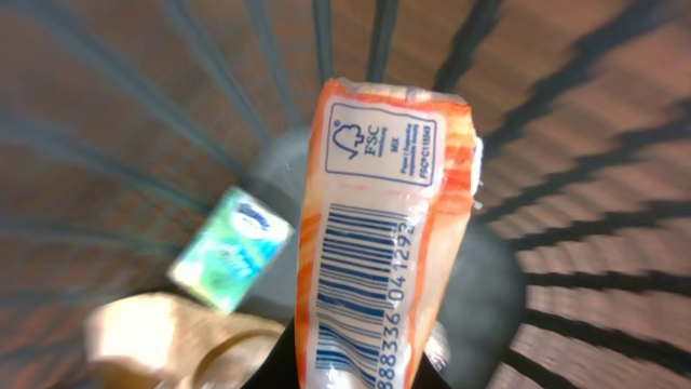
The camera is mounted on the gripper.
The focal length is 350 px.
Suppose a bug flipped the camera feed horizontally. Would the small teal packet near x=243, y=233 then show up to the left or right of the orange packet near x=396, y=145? Right.
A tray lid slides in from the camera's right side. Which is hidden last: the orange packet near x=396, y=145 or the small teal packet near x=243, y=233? The small teal packet.
